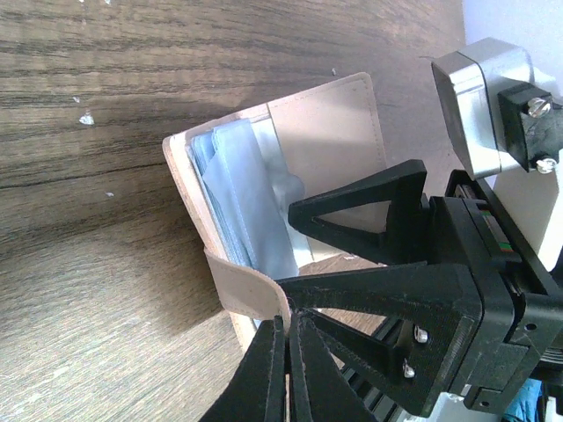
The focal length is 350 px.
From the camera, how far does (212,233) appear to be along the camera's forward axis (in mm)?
131

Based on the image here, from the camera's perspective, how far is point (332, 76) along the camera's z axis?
26.8 centimetres

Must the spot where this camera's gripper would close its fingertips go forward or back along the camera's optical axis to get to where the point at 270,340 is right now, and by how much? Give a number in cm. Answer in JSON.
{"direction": "back", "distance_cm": 1.8}

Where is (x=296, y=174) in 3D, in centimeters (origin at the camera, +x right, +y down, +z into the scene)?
(0.6, -2.3, 20.2)

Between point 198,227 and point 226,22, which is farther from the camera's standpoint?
point 226,22

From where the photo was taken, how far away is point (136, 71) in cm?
15.1

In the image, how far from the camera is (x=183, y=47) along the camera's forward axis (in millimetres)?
169

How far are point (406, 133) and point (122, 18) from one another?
0.30 m

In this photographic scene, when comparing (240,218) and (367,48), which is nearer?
(240,218)

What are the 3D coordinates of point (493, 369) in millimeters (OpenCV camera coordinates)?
(73, 55, 120)

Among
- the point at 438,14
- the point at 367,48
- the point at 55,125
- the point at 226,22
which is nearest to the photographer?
the point at 55,125

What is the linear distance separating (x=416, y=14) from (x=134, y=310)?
0.45 metres

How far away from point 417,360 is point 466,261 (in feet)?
0.13

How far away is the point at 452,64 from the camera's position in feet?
0.40

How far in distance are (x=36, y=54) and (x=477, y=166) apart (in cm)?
16.5

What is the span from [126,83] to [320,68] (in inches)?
6.05

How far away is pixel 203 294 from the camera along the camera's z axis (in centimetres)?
17.4

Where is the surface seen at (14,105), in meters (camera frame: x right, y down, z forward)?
(-0.093, -0.038, 0.118)

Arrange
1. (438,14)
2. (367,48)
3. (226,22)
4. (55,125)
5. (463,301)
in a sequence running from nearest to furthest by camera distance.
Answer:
(463,301) < (55,125) < (226,22) < (367,48) < (438,14)

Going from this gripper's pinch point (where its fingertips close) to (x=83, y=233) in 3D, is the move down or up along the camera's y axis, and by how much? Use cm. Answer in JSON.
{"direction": "up", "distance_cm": 2.7}

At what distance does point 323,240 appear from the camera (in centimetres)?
20.5

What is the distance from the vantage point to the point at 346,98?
0.659 ft

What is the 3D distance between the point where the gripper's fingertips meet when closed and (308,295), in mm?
40

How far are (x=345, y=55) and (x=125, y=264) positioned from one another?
9.30 inches

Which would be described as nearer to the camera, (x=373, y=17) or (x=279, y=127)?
(x=279, y=127)

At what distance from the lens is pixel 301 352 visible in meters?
0.07

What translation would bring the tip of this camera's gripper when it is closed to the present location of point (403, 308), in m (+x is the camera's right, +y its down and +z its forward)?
(0.039, -0.003, 0.020)
